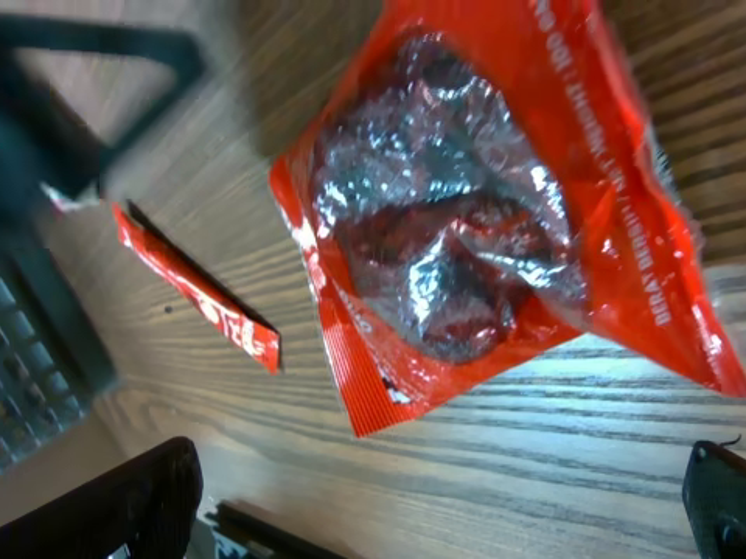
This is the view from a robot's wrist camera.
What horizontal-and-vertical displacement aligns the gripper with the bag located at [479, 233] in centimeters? Right: 0.8 cm, up: 3.4 cm.
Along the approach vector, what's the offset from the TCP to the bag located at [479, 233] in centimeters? 3.3 cm.
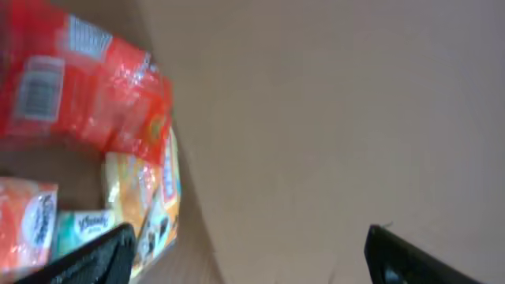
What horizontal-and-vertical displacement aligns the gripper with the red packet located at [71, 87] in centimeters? Left: 13.1 cm, up: 3.0 cm.
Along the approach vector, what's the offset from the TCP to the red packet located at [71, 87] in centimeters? 11.2 cm.
